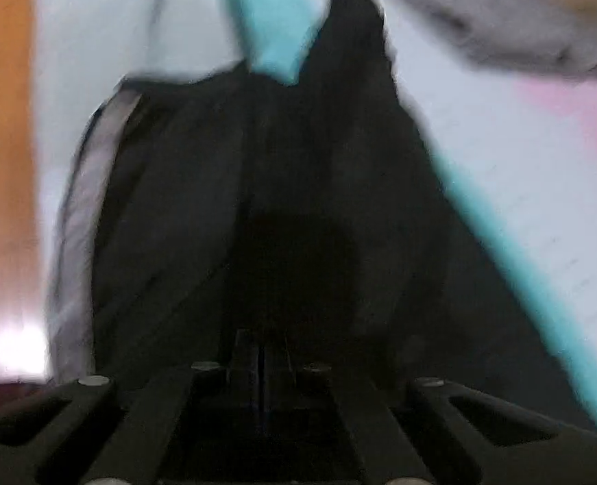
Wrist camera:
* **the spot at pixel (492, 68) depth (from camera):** 44 centimeters.
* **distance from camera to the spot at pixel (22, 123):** 69 centimeters.
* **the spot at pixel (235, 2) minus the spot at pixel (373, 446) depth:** 33 centimeters.
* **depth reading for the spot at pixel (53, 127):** 26 centimeters.
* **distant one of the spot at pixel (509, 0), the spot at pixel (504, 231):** The spot at pixel (509, 0).
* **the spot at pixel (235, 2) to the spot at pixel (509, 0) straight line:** 32 centimeters.
